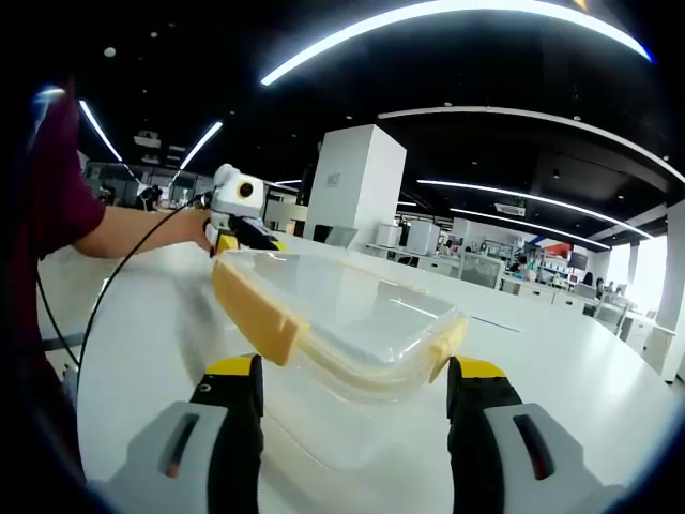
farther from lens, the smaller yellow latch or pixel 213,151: pixel 213,151
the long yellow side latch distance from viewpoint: 11.1 centimeters
